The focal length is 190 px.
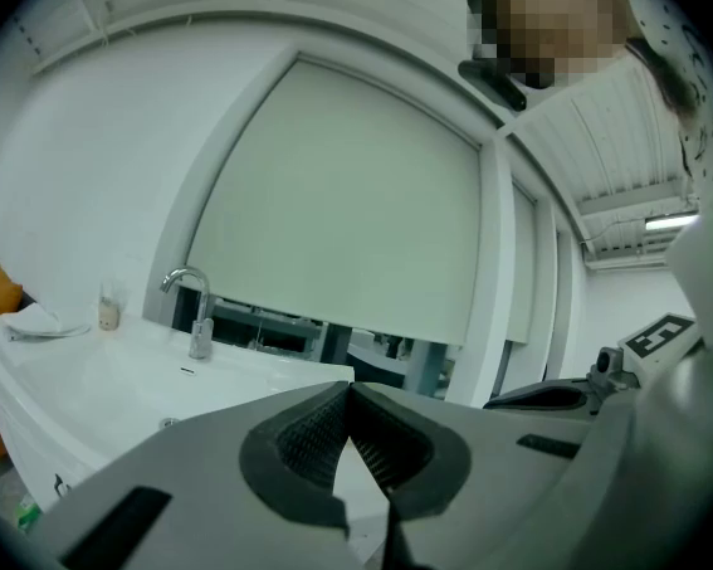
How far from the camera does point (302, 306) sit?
0.76 meters

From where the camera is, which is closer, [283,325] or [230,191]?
[230,191]

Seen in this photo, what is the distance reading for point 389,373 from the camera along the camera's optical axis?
1.43 metres

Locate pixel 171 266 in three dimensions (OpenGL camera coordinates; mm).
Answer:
(-687, 73, -527)

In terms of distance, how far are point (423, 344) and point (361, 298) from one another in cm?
79.5

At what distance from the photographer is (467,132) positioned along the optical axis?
3.687 feet

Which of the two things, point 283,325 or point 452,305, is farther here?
point 283,325

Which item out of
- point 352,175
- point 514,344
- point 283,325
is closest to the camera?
point 352,175

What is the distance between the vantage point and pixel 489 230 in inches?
41.91

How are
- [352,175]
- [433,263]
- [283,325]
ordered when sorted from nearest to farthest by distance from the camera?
[352,175]
[433,263]
[283,325]

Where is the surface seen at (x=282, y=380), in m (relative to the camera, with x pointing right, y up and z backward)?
(-0.212, -0.276, -0.486)

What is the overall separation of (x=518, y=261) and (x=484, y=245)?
0.52m

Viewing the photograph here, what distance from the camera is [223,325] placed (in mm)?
1078

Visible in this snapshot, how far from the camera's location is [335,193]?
815 millimetres

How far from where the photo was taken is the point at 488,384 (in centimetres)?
93.2

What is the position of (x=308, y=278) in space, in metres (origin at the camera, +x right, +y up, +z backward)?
(-0.199, 0.027, -0.773)

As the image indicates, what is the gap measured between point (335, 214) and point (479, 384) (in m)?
1.19

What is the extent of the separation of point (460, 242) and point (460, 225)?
0.348 ft

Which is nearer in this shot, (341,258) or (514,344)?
(341,258)

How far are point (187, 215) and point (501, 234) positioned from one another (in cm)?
159.3

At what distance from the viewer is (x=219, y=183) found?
64.6 cm

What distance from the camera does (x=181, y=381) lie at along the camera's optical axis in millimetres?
326

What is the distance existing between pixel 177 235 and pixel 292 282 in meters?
0.49
